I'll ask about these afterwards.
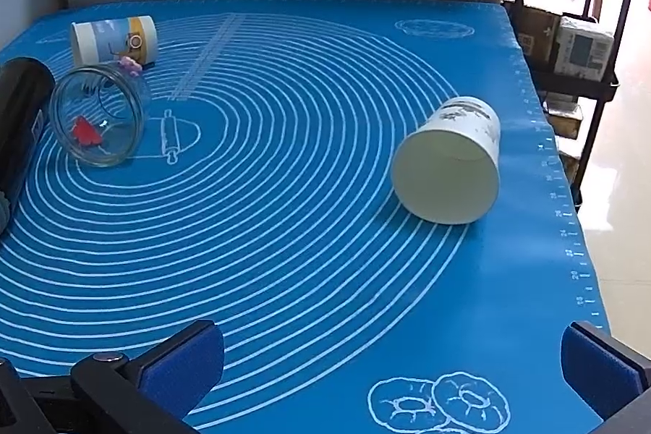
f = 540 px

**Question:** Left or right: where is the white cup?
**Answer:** right

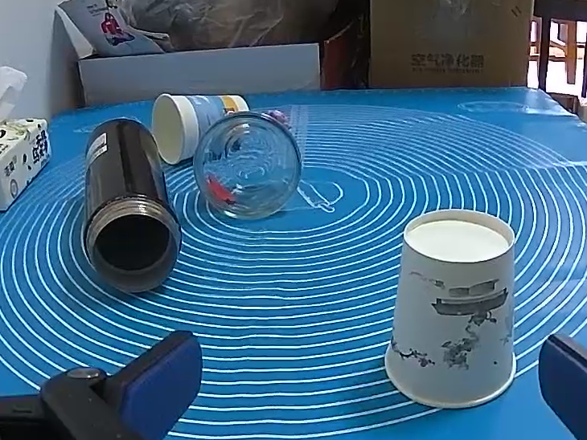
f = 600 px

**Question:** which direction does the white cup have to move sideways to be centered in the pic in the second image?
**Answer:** left

